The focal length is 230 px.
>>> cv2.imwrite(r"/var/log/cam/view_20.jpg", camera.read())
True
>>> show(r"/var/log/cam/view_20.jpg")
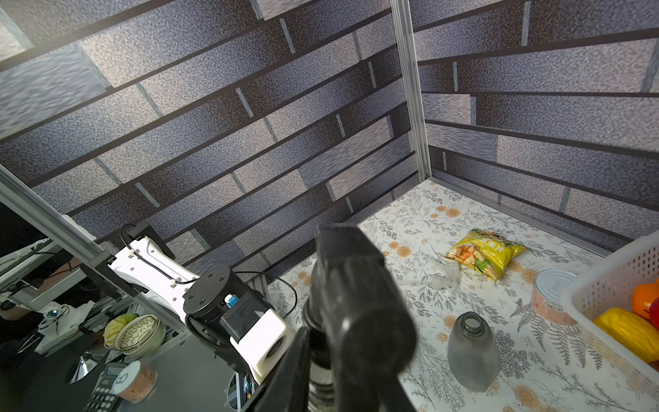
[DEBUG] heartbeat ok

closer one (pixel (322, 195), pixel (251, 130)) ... Pixel (251, 130).
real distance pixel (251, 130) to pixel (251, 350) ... 58.1 centimetres.
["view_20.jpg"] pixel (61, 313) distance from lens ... 96.0 centimetres.
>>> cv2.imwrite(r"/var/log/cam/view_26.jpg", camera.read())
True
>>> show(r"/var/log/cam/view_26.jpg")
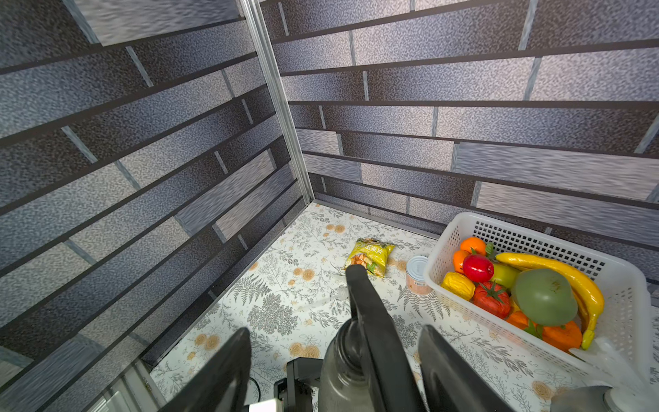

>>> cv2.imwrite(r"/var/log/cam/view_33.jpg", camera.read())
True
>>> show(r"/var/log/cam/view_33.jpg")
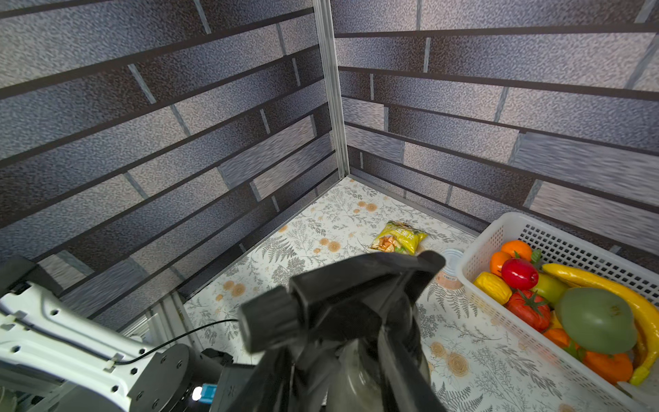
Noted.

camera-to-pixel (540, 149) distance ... 50.4 centimetres.
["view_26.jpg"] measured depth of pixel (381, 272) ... 64.8 centimetres.
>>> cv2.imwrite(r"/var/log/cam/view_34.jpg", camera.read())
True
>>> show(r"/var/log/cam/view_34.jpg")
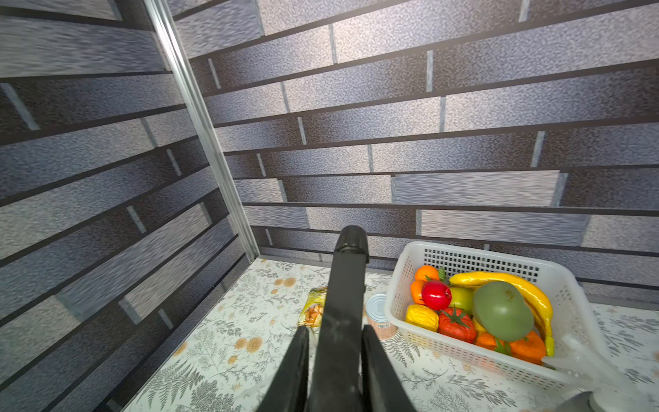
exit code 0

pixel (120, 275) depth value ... 54.0 centimetres.
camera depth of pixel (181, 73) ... 64.9 centimetres.
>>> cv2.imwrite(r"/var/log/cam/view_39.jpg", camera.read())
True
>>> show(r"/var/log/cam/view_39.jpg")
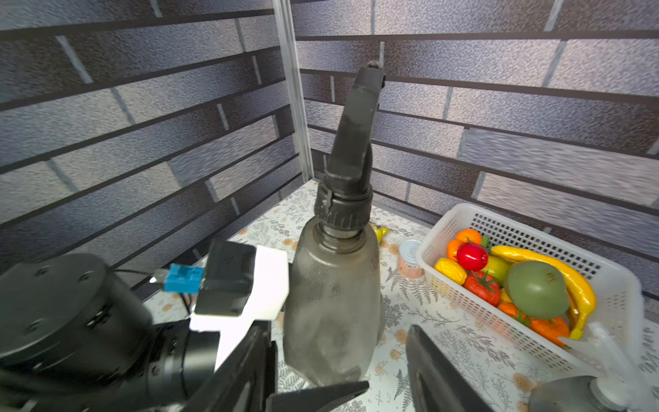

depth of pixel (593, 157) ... 45.5 centimetres.
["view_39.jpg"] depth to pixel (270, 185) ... 89.2 centimetres.
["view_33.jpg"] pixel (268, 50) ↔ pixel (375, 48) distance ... 29.4 centimetres.
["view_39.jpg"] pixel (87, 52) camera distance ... 42.9 centimetres.
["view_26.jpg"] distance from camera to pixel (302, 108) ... 78.8 centimetres.
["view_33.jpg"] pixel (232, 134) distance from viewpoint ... 63.8 centimetres.
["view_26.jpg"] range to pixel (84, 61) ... 42.9 centimetres.
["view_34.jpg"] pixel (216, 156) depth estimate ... 75.8 centimetres.
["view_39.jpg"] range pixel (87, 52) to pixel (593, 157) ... 99.0 centimetres.
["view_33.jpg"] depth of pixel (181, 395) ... 19.8 centimetres.
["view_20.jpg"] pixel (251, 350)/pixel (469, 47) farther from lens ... Pixel (469, 47).
